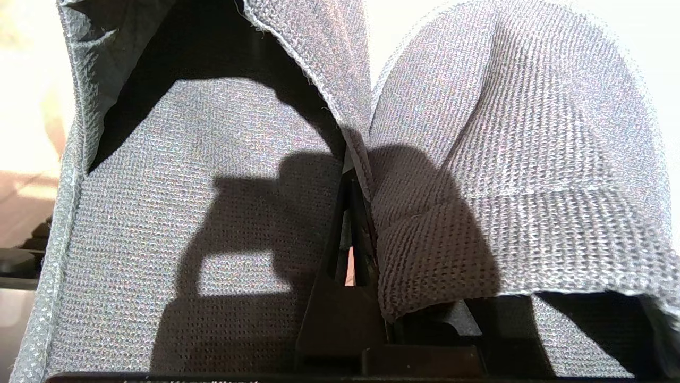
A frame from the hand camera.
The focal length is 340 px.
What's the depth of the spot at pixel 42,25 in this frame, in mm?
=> 461
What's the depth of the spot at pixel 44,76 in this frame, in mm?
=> 473
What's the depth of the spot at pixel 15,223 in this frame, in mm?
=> 507
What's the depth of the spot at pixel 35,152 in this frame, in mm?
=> 489
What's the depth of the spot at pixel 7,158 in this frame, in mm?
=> 489
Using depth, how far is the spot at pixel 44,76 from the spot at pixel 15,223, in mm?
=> 224
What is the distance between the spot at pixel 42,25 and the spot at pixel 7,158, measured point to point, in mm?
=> 194
